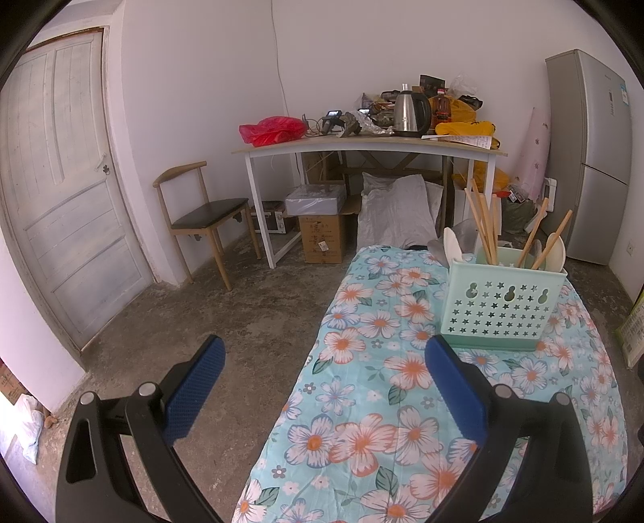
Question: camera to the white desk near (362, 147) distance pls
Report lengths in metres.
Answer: 0.875m

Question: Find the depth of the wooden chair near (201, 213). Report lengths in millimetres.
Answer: 1284mm

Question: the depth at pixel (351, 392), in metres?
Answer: 0.282m

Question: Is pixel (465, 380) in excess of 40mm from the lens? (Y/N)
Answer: Y

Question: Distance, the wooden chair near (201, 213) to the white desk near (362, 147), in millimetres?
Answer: 958mm

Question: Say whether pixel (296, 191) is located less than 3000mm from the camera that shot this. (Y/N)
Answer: Y

